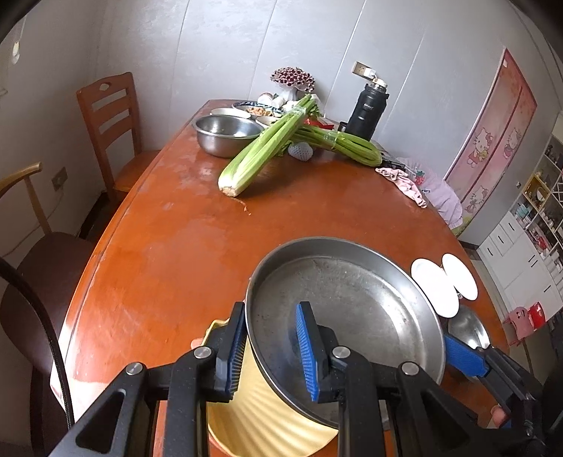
How much distance separates the camera from point (x=173, y=379)? No need to be exact.
The scene depth at point (x=173, y=379) is 0.06 metres.
How much distance separates the camera from point (x=219, y=79)? No need to be exact.
The scene depth at point (x=219, y=79) is 0.91 metres.
How much distance separates the camera from point (x=299, y=400)? No need to be exact.
The scene depth at point (x=299, y=400) is 0.09 metres.
How much distance separates the camera from point (x=414, y=123)? No need to be exact.
The scene depth at point (x=414, y=123) is 1.16 metres.
